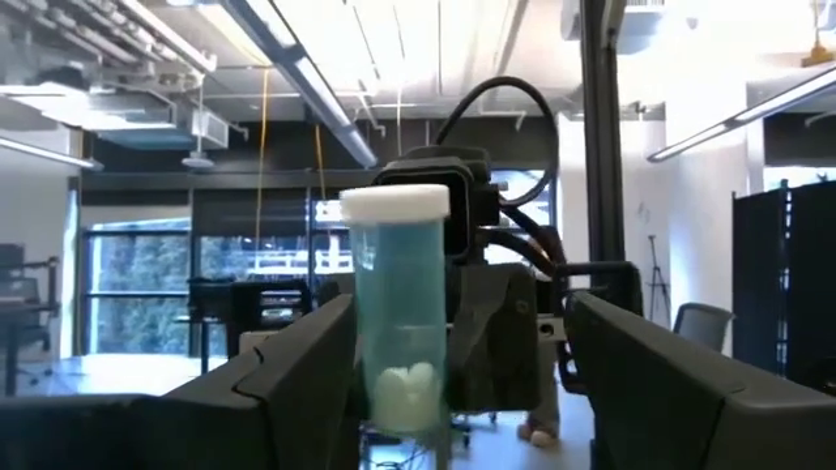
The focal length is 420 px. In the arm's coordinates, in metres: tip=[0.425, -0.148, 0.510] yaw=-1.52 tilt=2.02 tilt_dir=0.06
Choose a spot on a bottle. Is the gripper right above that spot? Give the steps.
Bottle: at (399, 312)
Where the gripper would land: (460, 393)
Gap right in the image ≈ -0.016 m
Gap up in the image ≈ -0.010 m (measured parallel to the ground, though from here the point appears above the landing spot)
Image right, in the arm's axes = (cos(yaw), sin(yaw)) = (cos(-1.52), sin(-1.52)) = (0.051, -0.999)
Image up, in the arm's axes = (-sin(yaw), cos(yaw)) = (0.999, 0.051)
Move = gap right × image right + gap up × image up = -0.016 × (0.051, -0.999) + (-0.010) × (0.999, 0.051) = (-0.011, 0.015) m
New position = tip + move = (0.425, -0.148) + (-0.011, 0.015) = (0.414, -0.133) m
Length of the move = √((-0.011)² + 0.015²) = 0.019 m
Lined up (within 0.02 m)? 0.019 < 0.02, so yes
